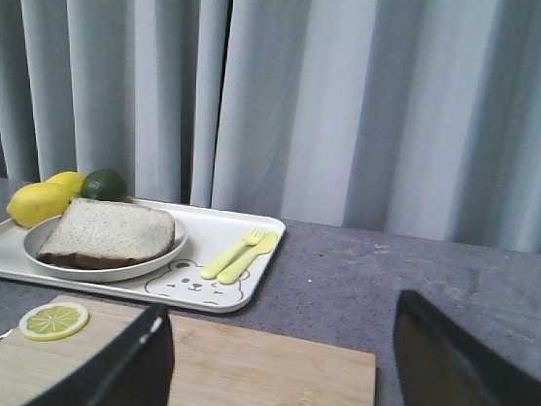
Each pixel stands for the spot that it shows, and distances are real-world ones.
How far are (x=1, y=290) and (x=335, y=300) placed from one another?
1.216ft

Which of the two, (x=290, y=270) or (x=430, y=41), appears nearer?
(x=290, y=270)

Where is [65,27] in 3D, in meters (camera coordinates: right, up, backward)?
(-0.339, 0.290, -0.802)

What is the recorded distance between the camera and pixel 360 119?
707 mm

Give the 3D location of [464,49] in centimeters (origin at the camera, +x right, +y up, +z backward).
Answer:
(27.2, 21.5, -67.0)

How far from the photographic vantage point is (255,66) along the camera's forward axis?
2.370 feet

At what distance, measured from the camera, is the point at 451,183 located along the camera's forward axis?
0.733 metres

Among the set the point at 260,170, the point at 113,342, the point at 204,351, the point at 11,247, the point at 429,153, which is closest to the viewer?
the point at 113,342

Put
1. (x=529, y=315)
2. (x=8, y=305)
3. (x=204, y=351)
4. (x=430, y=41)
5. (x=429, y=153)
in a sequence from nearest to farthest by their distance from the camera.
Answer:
(x=204, y=351) → (x=8, y=305) → (x=529, y=315) → (x=430, y=41) → (x=429, y=153)

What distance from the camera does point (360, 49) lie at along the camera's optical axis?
675 mm

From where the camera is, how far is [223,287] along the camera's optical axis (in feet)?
1.843

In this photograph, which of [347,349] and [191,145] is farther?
[191,145]

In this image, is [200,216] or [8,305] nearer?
[8,305]

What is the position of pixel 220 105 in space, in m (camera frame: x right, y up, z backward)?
(-0.078, 0.154, -0.757)

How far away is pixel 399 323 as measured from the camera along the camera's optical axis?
0.356ft

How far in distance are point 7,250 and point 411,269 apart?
1.720ft

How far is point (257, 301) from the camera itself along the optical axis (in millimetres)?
543

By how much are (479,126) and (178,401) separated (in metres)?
0.567

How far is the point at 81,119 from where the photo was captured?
81.5 centimetres

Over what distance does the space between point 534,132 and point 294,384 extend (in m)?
0.538

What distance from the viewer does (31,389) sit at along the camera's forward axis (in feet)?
1.231

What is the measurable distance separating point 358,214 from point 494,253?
20.8 cm

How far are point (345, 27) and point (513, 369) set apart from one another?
66.5 cm
